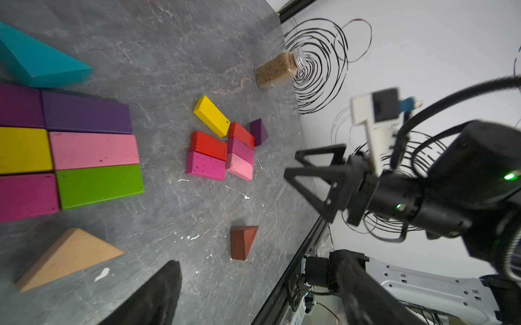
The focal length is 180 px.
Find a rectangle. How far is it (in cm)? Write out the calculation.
Location: (70, 152)
Endpoints: (92, 132), (95, 167)
Apparent span = √((95 − 92)² + (167 − 132)²) = 35 px
True span ≈ 2.9 cm
Distance from the camera = focal length × true span ÷ apparent span = 180 × 2.9 ÷ 35 = 14.9 cm
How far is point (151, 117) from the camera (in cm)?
22.3
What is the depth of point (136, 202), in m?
0.195
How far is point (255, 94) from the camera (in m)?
0.436
